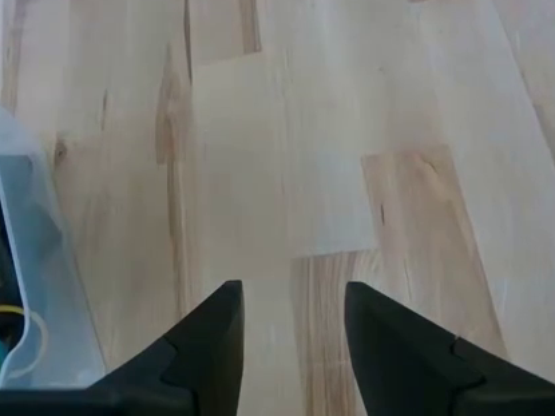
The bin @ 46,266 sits 22.6 cm from the camera.
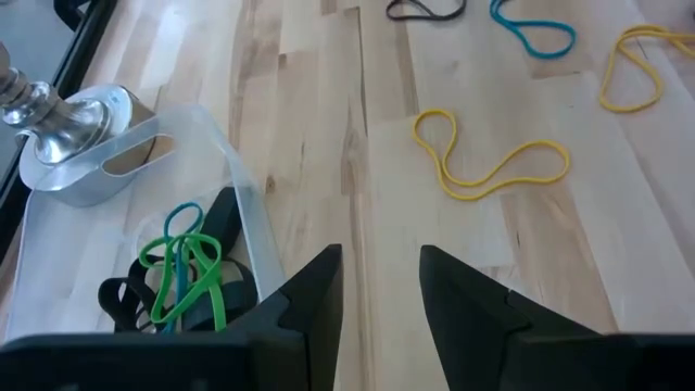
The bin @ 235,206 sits 26.9 cm from the camera.
